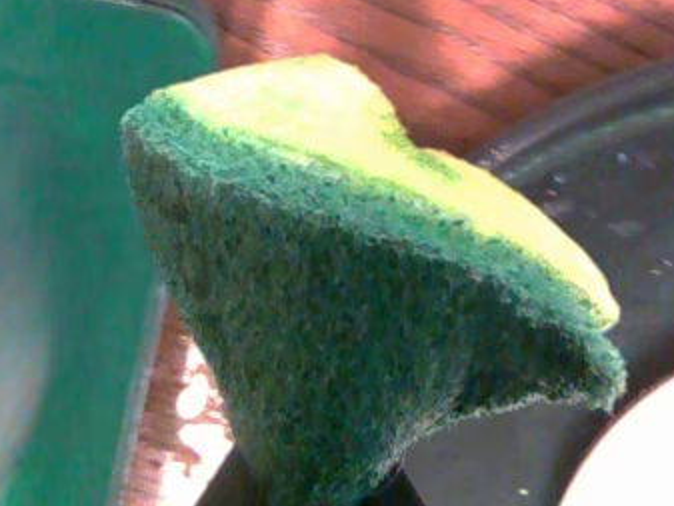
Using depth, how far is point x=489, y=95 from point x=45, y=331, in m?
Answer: 0.174 metres
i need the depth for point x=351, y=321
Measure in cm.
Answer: 7.1 centimetres
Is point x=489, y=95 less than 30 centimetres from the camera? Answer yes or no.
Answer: yes
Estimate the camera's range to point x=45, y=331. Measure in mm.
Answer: 228 millimetres
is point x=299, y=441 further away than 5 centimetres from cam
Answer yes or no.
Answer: yes
